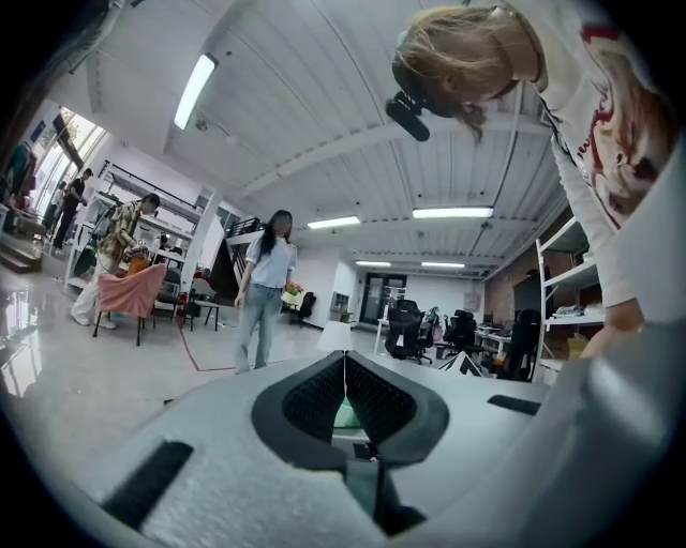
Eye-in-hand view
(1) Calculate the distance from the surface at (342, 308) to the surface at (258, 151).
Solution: About 517 centimetres.
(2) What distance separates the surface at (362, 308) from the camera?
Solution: 611 centimetres or so.
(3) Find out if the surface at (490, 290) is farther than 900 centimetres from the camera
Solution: no
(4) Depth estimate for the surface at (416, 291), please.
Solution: Maybe 582 centimetres.
